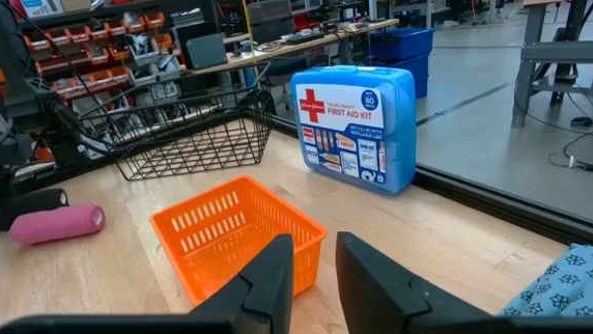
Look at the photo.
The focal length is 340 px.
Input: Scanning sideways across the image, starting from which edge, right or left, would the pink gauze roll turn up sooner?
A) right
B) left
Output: B
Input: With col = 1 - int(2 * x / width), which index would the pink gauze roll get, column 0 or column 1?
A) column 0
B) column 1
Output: B
